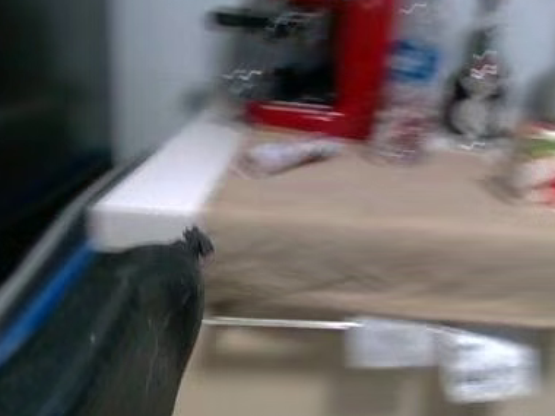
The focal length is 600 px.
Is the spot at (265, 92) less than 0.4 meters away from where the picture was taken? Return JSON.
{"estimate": false}
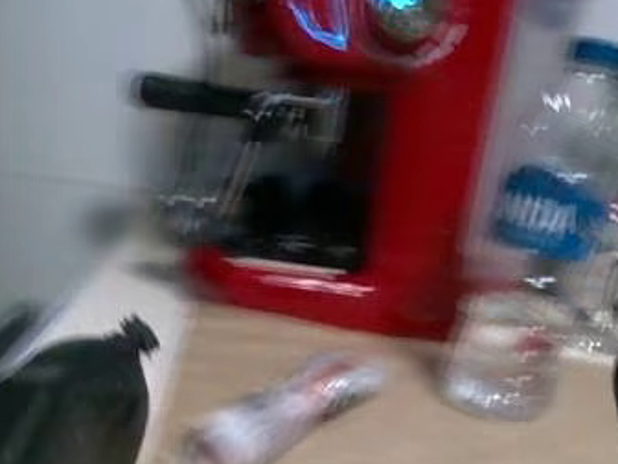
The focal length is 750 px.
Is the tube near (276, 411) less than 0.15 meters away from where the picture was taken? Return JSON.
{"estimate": false}
